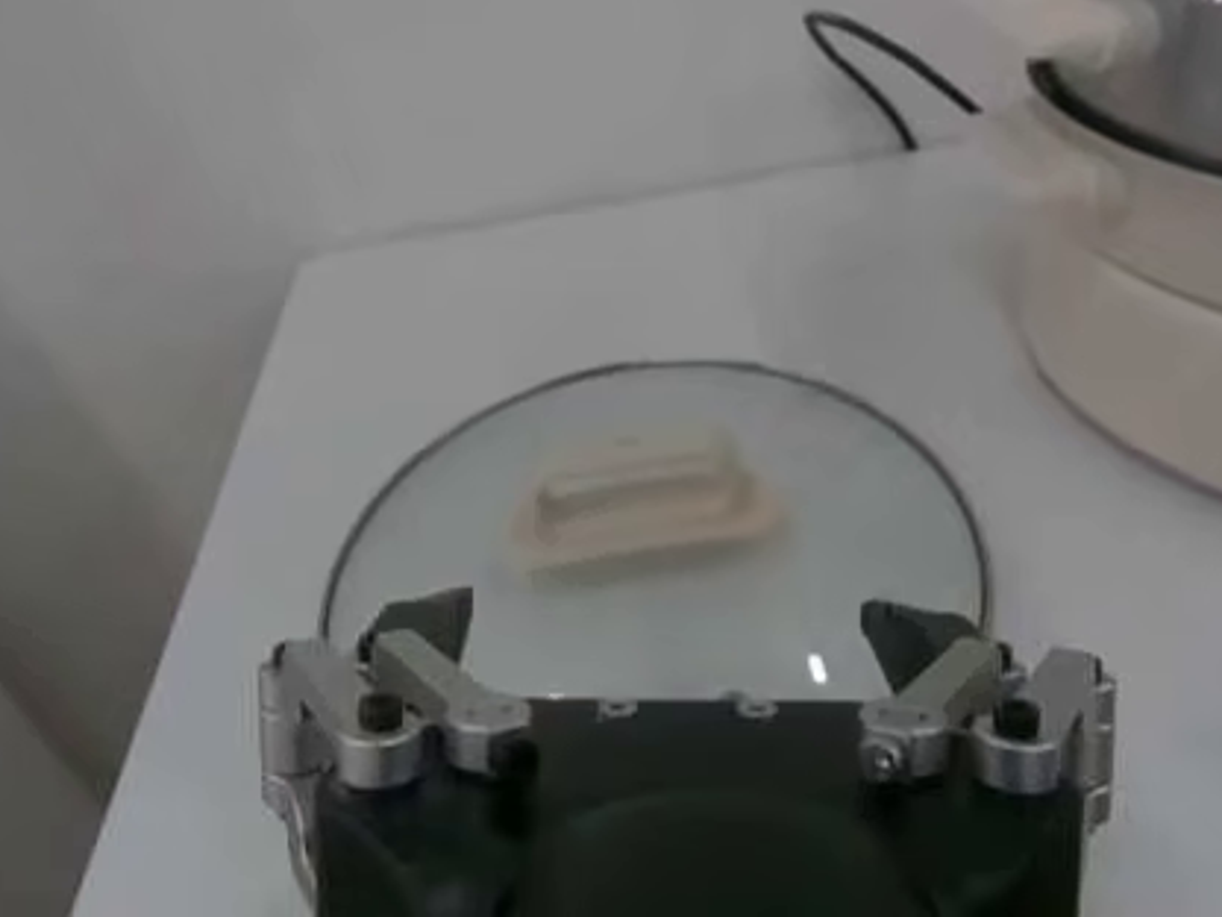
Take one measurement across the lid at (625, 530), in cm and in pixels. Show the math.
True size ≈ 28.4 cm
Opposite edges: (353, 530), (976, 530)
Size in the image = 976 − 353 = 623 px
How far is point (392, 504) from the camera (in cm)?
47.2
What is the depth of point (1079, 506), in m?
0.420
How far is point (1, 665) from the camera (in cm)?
88.6
